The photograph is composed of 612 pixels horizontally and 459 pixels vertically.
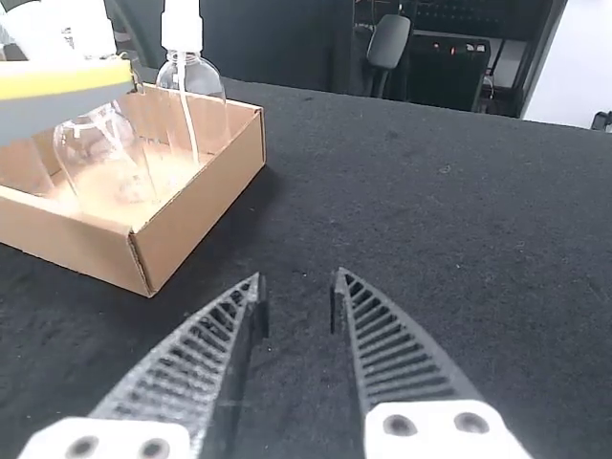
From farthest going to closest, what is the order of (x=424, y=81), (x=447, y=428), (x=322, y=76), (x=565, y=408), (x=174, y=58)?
(x=424, y=81), (x=322, y=76), (x=174, y=58), (x=565, y=408), (x=447, y=428)

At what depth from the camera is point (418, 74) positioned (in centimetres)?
108.8

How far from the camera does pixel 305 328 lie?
23.0 cm

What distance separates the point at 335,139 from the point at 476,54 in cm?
81.2

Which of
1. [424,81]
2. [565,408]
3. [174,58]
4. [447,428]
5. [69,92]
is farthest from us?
[424,81]

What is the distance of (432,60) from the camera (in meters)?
1.051

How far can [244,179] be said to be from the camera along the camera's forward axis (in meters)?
0.302

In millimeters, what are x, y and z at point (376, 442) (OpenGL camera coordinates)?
(13, -37, -74)

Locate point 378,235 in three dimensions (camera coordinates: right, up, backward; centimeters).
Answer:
(5.1, -0.7, -28.1)

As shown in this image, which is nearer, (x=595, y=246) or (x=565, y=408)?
(x=565, y=408)

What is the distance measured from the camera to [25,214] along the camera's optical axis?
233 millimetres

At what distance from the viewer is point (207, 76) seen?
0.859 feet

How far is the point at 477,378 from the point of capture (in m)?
0.208

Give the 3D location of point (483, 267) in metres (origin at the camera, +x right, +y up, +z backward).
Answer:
(0.110, -0.026, -0.260)

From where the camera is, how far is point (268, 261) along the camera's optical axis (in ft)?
0.873

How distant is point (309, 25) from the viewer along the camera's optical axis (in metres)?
0.598

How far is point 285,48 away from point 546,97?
1100 mm

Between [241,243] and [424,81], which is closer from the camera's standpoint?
[241,243]

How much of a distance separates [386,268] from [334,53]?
0.452 m

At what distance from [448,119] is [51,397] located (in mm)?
357

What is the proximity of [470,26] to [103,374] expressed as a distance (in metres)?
1.313

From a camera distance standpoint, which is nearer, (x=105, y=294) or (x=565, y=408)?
(x=565, y=408)

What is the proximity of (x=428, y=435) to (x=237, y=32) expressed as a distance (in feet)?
2.105
